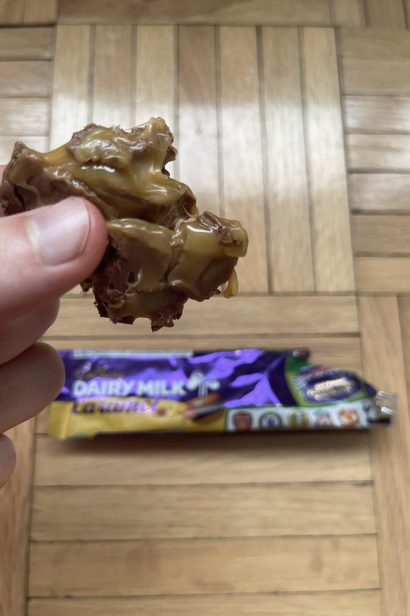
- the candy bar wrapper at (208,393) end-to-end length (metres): 0.160
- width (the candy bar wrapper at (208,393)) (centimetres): 3.6
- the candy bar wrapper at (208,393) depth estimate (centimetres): 34.0
